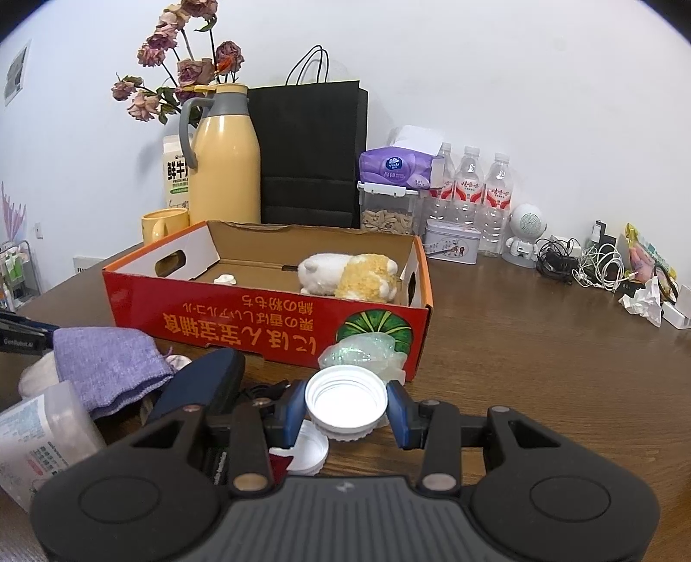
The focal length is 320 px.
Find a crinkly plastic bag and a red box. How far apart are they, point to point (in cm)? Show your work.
Crinkly plastic bag: pixel (362, 354), depth ≈ 19.9 cm
Red box: pixel (258, 320), depth ≈ 25.3 cm
Difference across the image ≈ 8.3 cm
Depth difference = 25.3 − 19.9 = 5.4 cm
Straight-line distance = √(difference across the image² + depth difference²) = √(8.3² + 5.4²) = 9.9 cm
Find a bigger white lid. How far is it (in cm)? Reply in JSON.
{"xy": [346, 402], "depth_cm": 12.1}
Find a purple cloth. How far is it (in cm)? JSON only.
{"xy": [103, 368], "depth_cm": 19.2}
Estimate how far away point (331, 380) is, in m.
0.127
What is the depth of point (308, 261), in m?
0.373
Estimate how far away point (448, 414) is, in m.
0.088
